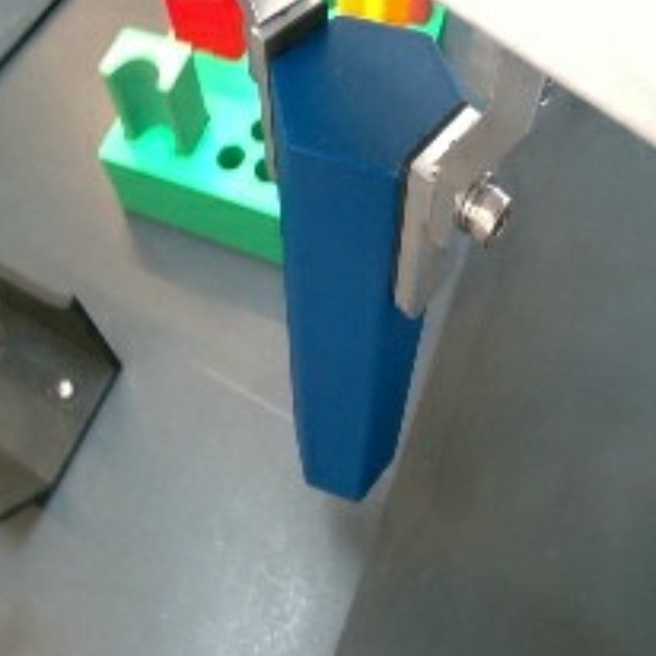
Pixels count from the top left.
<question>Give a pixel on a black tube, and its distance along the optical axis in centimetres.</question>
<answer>Black tube not found.</answer>
<question>I want to know how far the spot at pixel (437, 450) is from the spot at pixel (326, 230).</question>
<answer>Roughly 20.2 cm.</answer>
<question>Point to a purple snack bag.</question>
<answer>Not in view.</answer>
<question>whats closer to the camera the spot at pixel (584, 68) or the fixture seen at (17, 383)</question>
<answer>The spot at pixel (584, 68).</answer>
